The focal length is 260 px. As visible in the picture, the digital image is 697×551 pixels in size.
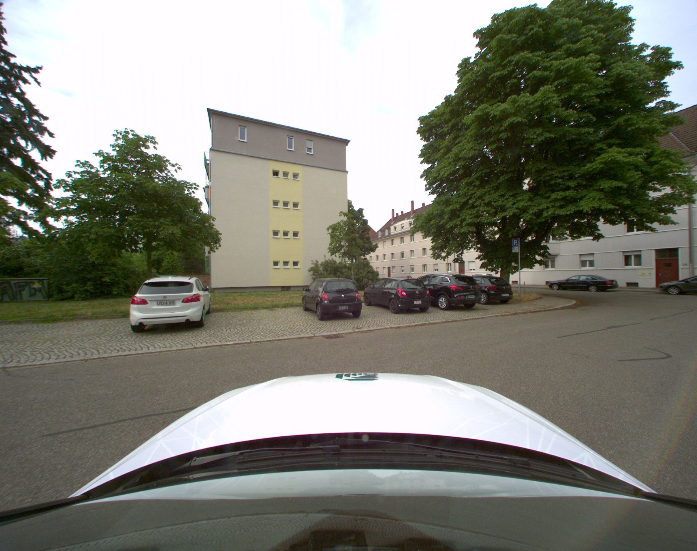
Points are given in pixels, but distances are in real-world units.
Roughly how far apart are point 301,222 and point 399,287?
16.6 metres

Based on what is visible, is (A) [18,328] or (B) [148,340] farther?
(A) [18,328]

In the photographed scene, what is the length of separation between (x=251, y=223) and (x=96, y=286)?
434 inches

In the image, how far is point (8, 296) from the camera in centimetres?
1512

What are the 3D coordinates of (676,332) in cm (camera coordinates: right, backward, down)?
(819, -662, 147)

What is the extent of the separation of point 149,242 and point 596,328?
16.9 meters

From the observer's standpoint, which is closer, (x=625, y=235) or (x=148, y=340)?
(x=148, y=340)

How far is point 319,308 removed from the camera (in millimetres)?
9340

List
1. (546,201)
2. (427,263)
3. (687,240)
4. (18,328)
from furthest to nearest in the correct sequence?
(427,263) > (687,240) > (546,201) > (18,328)

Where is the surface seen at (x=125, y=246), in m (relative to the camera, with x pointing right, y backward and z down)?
(-9.71, -11.12, -1.16)

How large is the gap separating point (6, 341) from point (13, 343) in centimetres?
51

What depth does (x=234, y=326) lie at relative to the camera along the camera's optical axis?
8.46m

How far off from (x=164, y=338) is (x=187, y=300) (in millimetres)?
1155

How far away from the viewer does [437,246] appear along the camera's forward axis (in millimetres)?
17539

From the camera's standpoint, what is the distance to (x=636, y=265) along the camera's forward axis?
23148 mm

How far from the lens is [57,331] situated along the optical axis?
768 cm

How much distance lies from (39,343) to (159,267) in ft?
204

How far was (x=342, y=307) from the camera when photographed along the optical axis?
9.33 metres

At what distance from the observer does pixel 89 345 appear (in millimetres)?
6272

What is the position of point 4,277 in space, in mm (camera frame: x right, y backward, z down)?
(-20761, -15514, 211)

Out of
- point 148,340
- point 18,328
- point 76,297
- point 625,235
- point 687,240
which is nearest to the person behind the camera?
point 148,340

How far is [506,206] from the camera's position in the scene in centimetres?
1365

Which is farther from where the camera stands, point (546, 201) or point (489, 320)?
point (546, 201)
